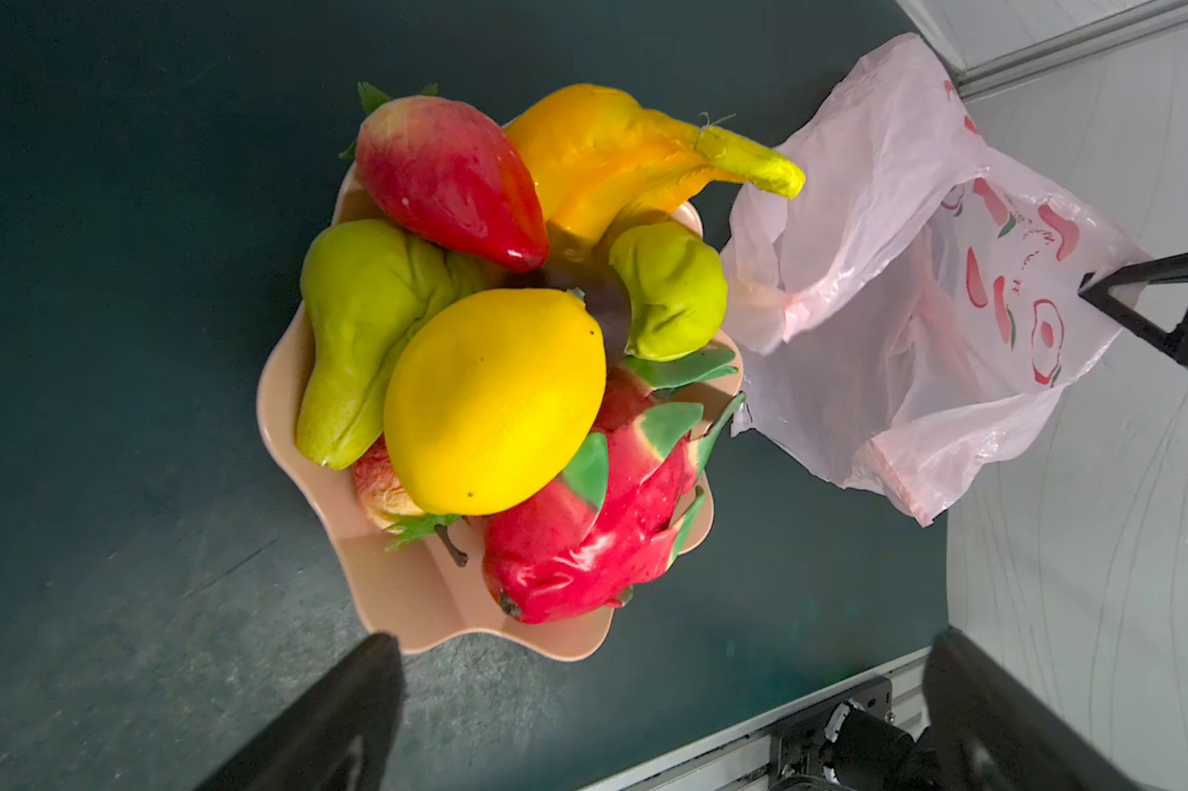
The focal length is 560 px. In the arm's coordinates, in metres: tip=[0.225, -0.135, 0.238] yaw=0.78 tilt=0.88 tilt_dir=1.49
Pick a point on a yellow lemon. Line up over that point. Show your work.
Yellow lemon: pixel (498, 383)
Spot straight below the gripper: (381, 517)
Offset right in the image ≈ 0.014 m
Offset up in the image ≈ 0.048 m
Image right, in the arm's axes = (cos(yaw), sin(yaw)) = (cos(0.78), sin(0.78)) = (0.711, 0.703)
Image up, in the arm's axes = (-sin(yaw), cos(yaw)) = (-0.703, 0.711)
Move = offset right × image right + offset up × image up = 0.014 × (0.711, 0.703) + 0.048 × (-0.703, 0.711) = (-0.024, 0.044) m
Goal = tip + move = (0.225, -0.135) + (-0.024, 0.044) = (0.201, -0.091) m
Length of the move = √((-0.024)² + 0.044²) = 0.050 m
Lined up to begin with (within 0.02 m)? 0.050 ≥ 0.02, so no
